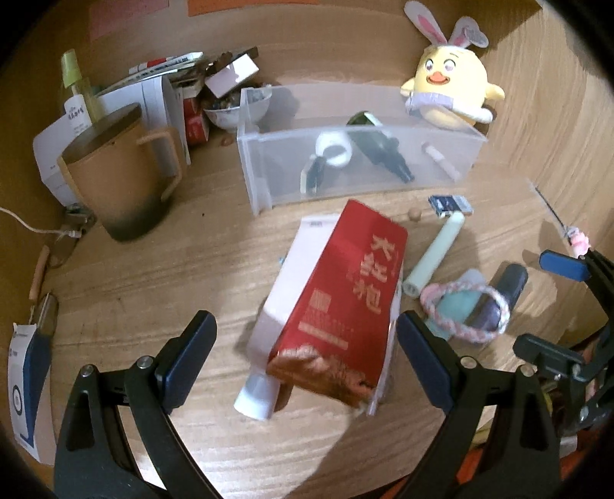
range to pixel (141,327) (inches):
5.6
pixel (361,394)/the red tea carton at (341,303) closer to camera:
pixel (361,394)
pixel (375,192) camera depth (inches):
9.0
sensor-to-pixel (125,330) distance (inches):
5.4
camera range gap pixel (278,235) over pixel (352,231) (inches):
1.5
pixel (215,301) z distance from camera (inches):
6.2
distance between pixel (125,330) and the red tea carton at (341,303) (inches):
6.6
